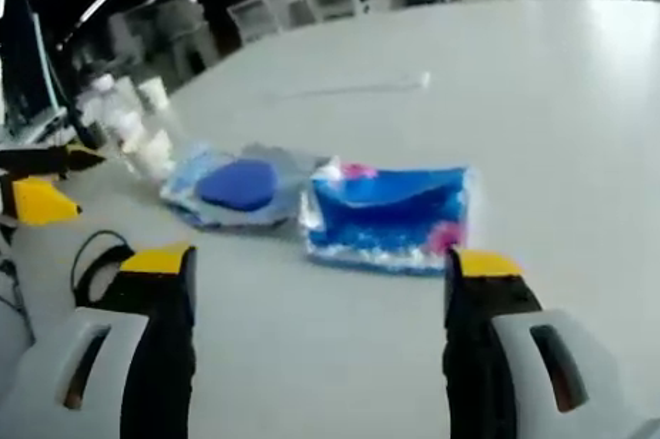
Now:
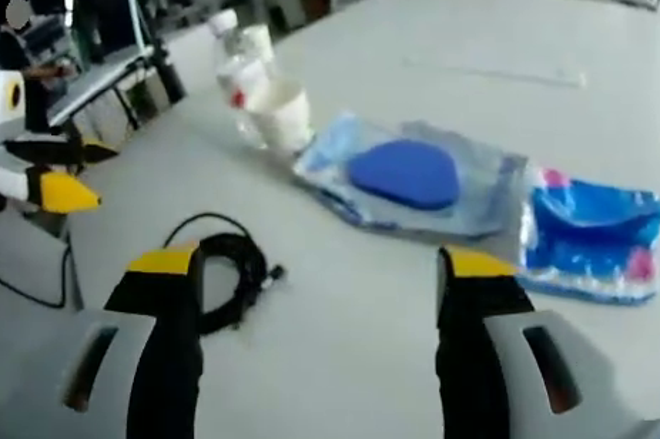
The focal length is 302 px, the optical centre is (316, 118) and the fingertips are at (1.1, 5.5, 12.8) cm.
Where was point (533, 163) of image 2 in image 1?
[334, 161]
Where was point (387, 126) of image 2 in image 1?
[232, 150]
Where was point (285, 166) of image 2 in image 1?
[156, 191]
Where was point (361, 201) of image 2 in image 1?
[204, 210]
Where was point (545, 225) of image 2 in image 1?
[332, 210]
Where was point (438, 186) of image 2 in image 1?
[256, 190]
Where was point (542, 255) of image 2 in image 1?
[331, 235]
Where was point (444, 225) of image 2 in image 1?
[253, 220]
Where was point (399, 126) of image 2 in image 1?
[242, 149]
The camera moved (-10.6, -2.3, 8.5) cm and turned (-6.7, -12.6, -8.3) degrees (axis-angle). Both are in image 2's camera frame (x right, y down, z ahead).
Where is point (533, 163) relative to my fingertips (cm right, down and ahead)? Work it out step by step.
Same point in image 1: (334, 161)
Lens distortion: too large to triangulate
Depth by eye ≈ 21.2 cm
Right of the camera ≈ 19.0 cm
Down from the camera ≈ 3.9 cm
From the fingertips = (right, down, depth) - fingertips = (19.0, 3.9, 21.2) - (1.1, 5.5, 12.8) = (17.9, -1.6, 8.4) cm
Between the fingers? no
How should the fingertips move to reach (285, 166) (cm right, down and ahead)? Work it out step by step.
Same point in image 1: (156, 191)
Lens distortion: too large to triangulate
Depth by eye ≈ 34.3 cm
Right of the camera = (x - centre x) * depth / focal length = (285 - 316) * 34.3 / 302 = -3.5 cm
Down from the camera = (y - centre y) * depth / focal length = (166 - 118) * 34.3 / 302 = 5.5 cm
From the fingertips = (right, down, depth) - fingertips = (-3.5, 5.5, 34.3) - (1.1, 5.5, 12.8) = (-4.6, 0.0, 21.5) cm
Between the fingers? no
